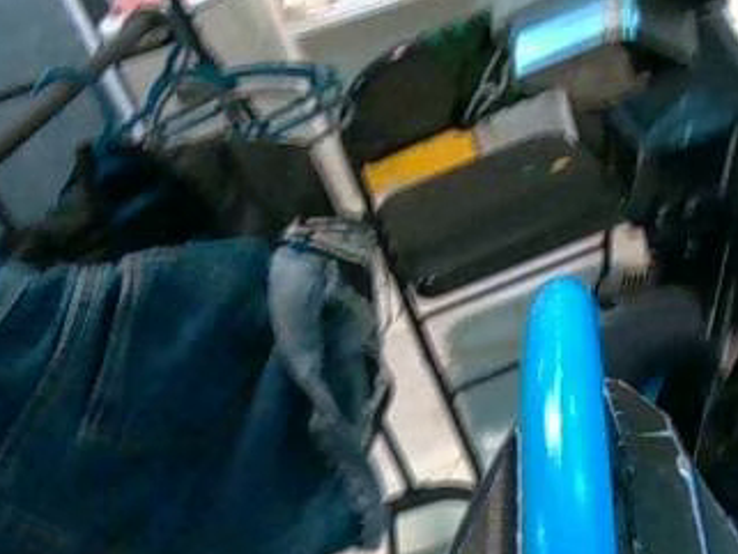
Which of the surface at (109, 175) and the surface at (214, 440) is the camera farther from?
surface at (109, 175)
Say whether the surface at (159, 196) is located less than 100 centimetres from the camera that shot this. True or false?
True.
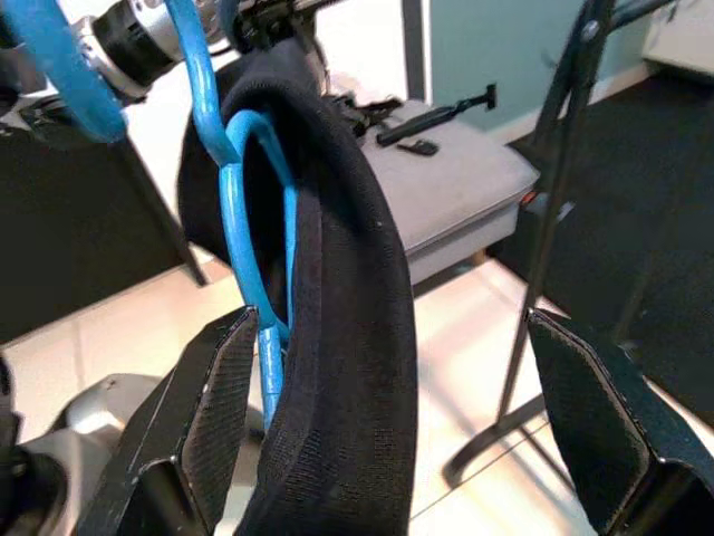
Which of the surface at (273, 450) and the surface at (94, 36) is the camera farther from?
surface at (94, 36)
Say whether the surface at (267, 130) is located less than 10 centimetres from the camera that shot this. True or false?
False.
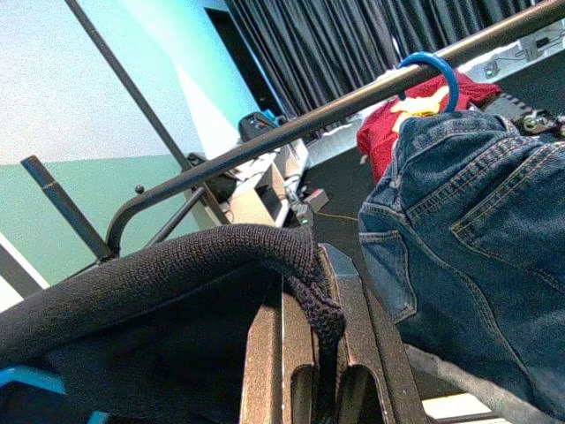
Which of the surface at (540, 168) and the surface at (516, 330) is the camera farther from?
surface at (516, 330)
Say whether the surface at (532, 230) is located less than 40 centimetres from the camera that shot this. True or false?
True.
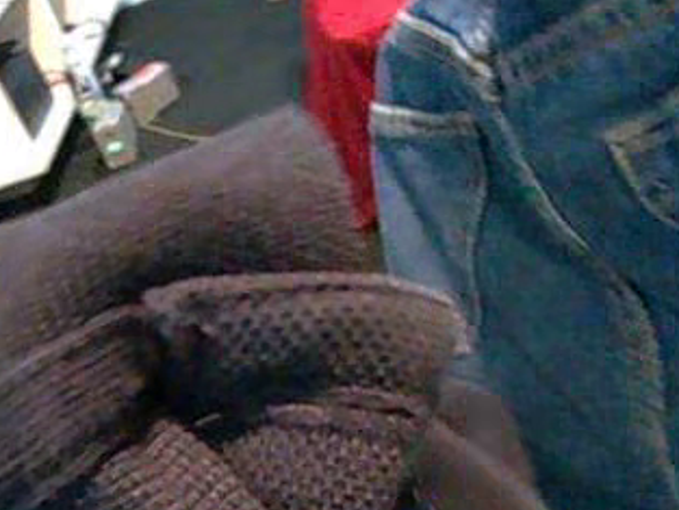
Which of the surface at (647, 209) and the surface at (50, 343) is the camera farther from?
surface at (647, 209)
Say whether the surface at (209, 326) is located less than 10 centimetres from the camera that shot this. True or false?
True.
